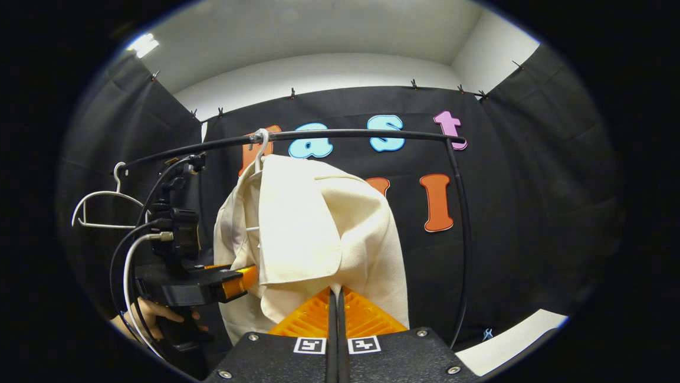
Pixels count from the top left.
Input: Relative to the camera, is point <483, 203> nearer than the black rail near <355, 132>?
Output: Nope.
Input: In this picture, how far from the camera is point <442, 93>? A rough figure will do. Reply in plain English.
Output: That's 47 in.
Input: the depth at point <412, 98>? A rough figure will do. Reply in plain English.
Output: I'd estimate 47 in.
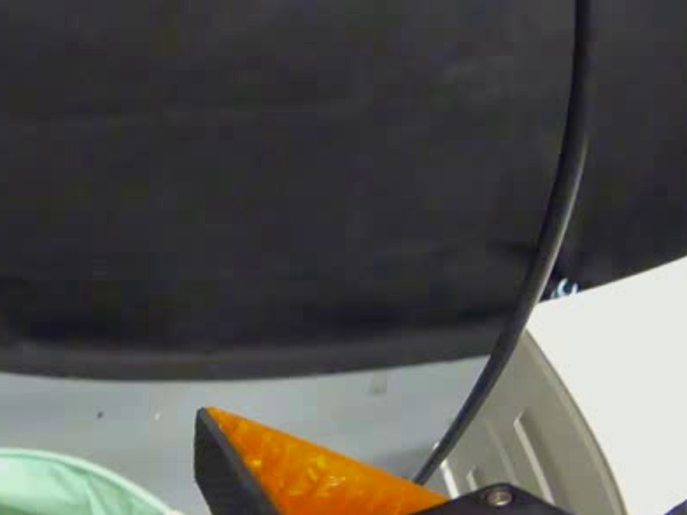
Input: Relative to the camera, is point <360, 430> nearer than the hamper near <55, 496>?
Output: Nope.
Input: In this picture, how far from the camera is point <144, 81>? A rough figure will do. Reply in plain English.
Output: That's 31 in.
Input: the depth at point <251, 139>? A rough figure will do. Reply in plain English.
Output: I'd estimate 35 in.
